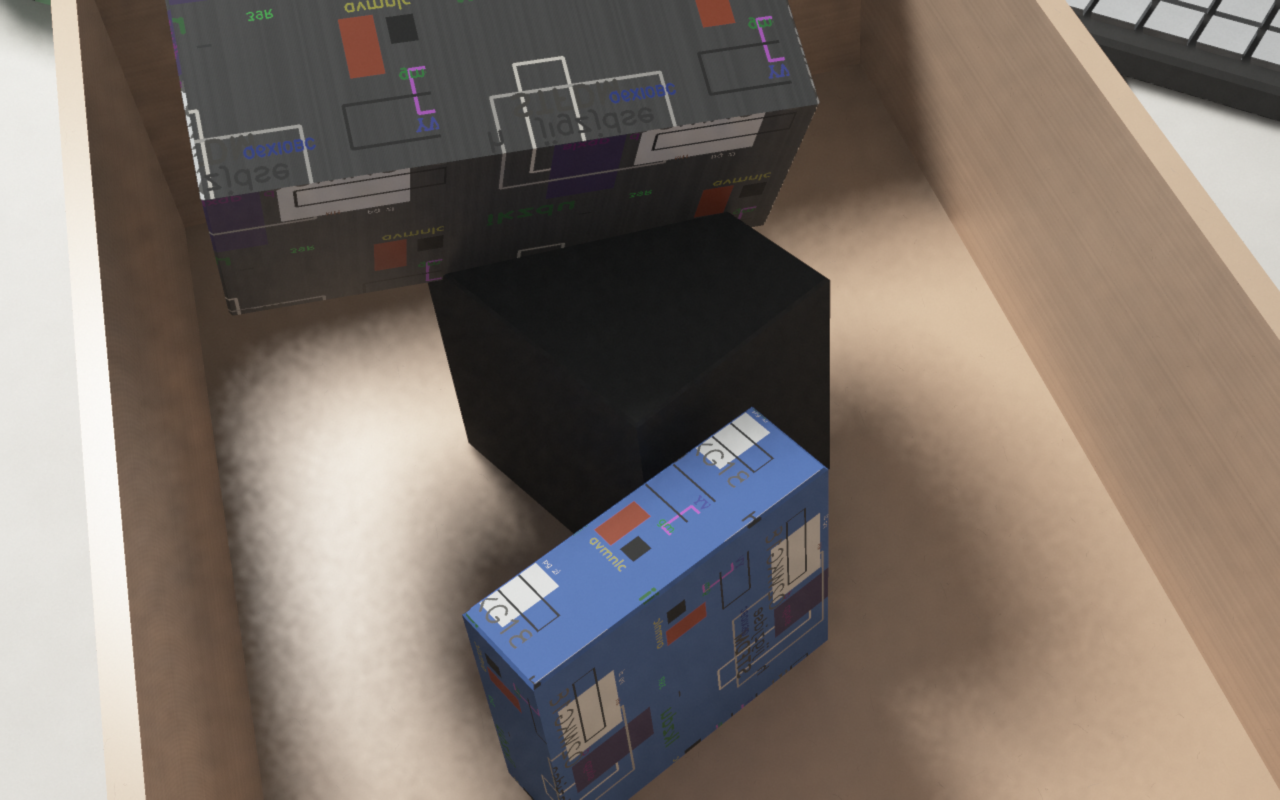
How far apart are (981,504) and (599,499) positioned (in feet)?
0.37

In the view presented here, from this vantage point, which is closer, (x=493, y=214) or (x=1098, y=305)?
(x=493, y=214)

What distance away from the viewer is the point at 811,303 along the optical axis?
437 mm

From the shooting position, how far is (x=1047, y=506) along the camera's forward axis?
483mm

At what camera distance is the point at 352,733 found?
1.491 feet

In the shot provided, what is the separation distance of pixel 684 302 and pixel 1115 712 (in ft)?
0.50

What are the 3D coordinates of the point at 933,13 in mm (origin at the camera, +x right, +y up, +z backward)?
(90, 119, -524)

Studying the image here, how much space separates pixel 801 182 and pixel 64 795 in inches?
11.86

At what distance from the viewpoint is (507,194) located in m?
0.41

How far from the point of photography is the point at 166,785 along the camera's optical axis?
33.5cm

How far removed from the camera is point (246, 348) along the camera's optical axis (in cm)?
54.9

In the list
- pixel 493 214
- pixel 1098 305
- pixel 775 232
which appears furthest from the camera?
pixel 775 232

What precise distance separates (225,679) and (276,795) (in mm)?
35

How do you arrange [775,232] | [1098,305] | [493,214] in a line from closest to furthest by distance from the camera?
[493,214] → [1098,305] → [775,232]

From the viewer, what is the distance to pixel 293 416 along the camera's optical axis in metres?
0.53

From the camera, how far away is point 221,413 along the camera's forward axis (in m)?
0.53

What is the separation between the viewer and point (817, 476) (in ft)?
1.32

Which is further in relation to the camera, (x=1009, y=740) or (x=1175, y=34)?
(x=1175, y=34)

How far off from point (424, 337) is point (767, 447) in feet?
0.57

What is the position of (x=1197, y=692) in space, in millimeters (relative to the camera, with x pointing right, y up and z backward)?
(144, -76, -441)

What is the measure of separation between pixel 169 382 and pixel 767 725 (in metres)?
0.19

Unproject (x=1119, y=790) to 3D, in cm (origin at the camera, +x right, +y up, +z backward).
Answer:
(12.0, -9.8, -42.6)
